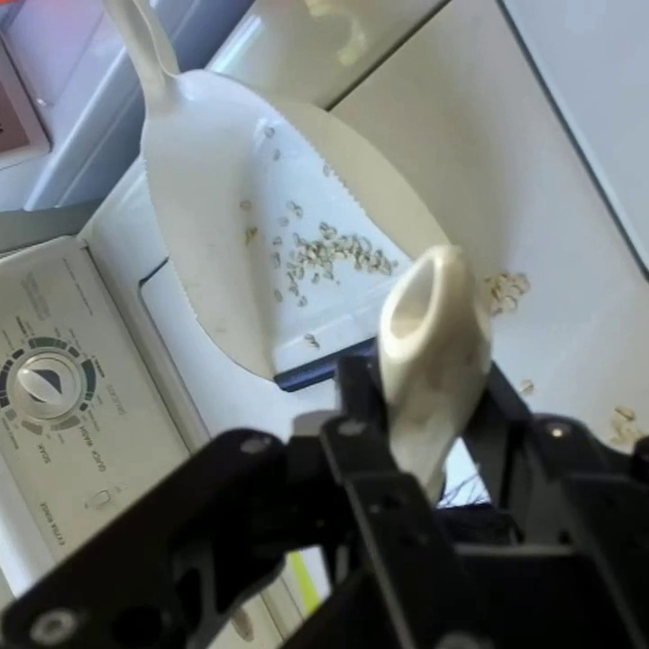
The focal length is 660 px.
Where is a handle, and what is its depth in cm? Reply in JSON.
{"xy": [433, 361], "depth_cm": 14.7}
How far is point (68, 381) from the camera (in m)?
0.642
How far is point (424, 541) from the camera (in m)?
0.089
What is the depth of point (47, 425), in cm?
63.6
